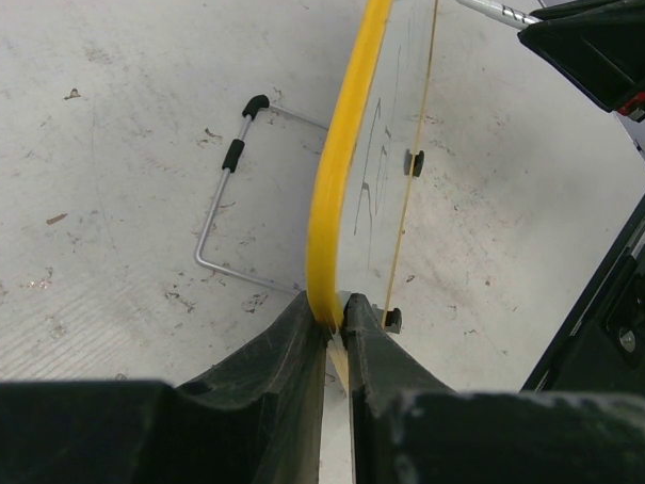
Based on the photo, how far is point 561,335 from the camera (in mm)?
481

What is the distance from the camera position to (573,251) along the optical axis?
532mm

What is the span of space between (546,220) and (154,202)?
16.82 inches

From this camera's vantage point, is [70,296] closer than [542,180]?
Yes

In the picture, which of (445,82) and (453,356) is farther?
(445,82)

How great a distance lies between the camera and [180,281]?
324 mm

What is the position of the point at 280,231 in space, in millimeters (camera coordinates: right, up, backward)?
(-32, 8, -369)

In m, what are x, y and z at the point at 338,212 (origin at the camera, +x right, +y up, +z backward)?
(0.003, 0.006, -0.094)

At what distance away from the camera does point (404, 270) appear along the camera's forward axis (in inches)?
16.23

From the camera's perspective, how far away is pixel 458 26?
55.9 cm

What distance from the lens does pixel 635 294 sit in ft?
1.791

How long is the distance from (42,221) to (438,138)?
1.196 ft

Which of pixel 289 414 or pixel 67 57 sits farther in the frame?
pixel 67 57

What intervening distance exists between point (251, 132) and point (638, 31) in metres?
0.278

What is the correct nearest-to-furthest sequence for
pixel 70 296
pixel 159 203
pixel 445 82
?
1. pixel 70 296
2. pixel 159 203
3. pixel 445 82

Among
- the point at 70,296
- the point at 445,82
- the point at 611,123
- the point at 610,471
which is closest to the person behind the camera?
the point at 610,471

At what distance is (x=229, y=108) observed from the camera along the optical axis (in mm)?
382

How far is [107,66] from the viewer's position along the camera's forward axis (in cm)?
34.7

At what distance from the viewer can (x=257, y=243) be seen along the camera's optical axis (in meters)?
0.357

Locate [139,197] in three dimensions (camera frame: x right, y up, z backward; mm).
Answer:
(-127, 31, -329)

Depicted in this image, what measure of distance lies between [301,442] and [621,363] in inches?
22.12

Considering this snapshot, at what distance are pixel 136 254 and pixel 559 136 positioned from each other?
0.533 metres

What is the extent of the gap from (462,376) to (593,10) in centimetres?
29.8
